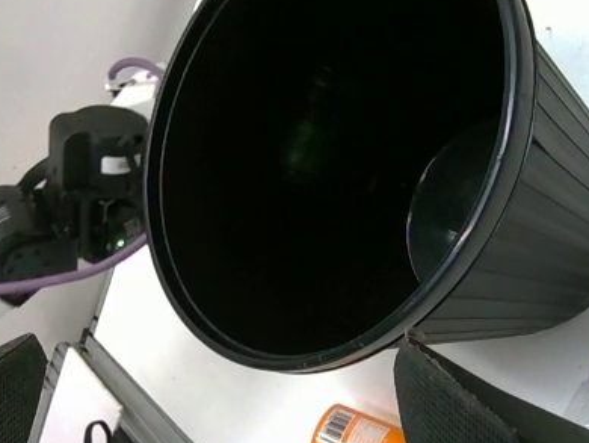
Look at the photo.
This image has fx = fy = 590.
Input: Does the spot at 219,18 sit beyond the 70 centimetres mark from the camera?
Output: no
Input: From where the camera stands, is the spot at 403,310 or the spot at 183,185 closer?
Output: the spot at 403,310
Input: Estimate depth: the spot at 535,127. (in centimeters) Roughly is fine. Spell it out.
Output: twenty-five centimetres
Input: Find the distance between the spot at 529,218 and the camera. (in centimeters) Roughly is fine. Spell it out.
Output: twenty-six centimetres
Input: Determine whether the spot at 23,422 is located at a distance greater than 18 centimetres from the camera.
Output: no
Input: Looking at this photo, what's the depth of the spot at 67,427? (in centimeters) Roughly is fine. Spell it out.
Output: ninety centimetres
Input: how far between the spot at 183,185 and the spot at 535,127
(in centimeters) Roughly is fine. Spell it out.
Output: twenty-two centimetres
